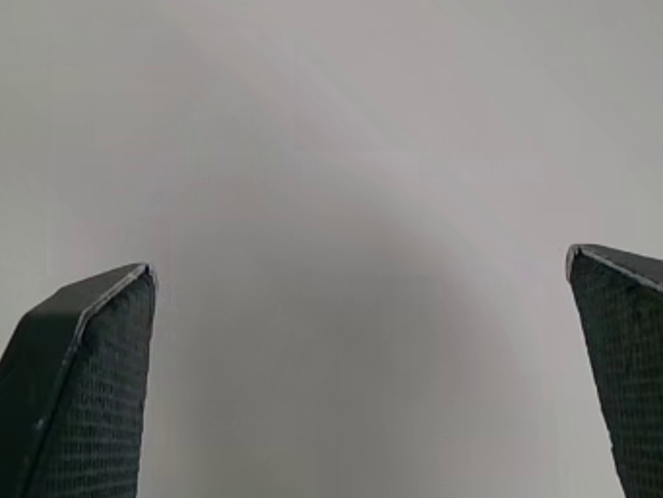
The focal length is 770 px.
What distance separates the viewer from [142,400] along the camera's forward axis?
93 millimetres

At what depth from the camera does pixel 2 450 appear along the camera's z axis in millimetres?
61

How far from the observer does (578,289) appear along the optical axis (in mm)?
103

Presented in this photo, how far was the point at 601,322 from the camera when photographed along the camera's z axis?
95 millimetres

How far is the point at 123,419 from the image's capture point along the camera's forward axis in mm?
83

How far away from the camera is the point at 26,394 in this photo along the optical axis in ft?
0.215
